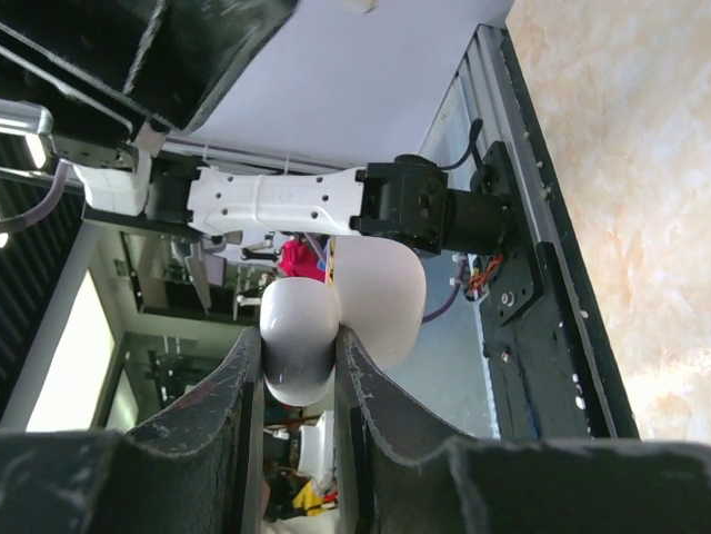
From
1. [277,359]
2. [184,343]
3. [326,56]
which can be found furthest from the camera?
[184,343]

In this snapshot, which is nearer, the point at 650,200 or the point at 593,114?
the point at 650,200

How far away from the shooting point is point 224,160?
0.82 metres

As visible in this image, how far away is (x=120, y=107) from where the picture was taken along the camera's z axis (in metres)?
0.16

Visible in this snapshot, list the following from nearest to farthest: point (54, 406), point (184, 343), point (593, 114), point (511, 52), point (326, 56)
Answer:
point (593, 114), point (511, 52), point (326, 56), point (54, 406), point (184, 343)

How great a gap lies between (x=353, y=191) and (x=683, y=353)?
27.9 cm

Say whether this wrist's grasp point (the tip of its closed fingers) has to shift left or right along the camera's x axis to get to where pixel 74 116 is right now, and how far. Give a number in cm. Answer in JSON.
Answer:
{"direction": "left", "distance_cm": 13.9}

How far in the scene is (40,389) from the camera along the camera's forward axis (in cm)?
363.4

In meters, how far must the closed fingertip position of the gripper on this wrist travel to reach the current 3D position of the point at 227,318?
5.09

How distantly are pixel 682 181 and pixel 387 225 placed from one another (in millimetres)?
216

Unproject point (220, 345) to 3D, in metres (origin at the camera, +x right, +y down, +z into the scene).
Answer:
(-1.461, 0.844, 5.069)

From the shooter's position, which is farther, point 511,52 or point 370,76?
point 370,76

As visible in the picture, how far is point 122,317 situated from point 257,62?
4.77 meters

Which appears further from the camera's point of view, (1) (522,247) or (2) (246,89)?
(2) (246,89)

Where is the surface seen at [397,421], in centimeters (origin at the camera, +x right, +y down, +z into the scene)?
(0.7, 2.5, 7.9)

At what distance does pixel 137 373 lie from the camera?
492.7 cm

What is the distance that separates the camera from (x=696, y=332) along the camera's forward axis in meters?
0.28

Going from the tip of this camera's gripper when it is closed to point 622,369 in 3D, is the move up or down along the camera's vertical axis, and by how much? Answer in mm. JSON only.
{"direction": "down", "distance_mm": 47}

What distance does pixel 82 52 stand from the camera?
134mm

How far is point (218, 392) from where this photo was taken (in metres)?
0.09

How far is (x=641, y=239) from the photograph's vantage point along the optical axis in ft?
1.08

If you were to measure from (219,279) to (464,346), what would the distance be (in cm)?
364.3

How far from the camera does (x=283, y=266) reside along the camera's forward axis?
3036 millimetres

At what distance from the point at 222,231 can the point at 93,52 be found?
389 millimetres

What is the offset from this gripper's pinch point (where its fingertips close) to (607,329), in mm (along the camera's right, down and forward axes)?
(192, 23, 202)

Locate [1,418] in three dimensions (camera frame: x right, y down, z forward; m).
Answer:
(-2.744, 1.177, 3.470)

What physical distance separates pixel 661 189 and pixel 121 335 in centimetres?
528.6
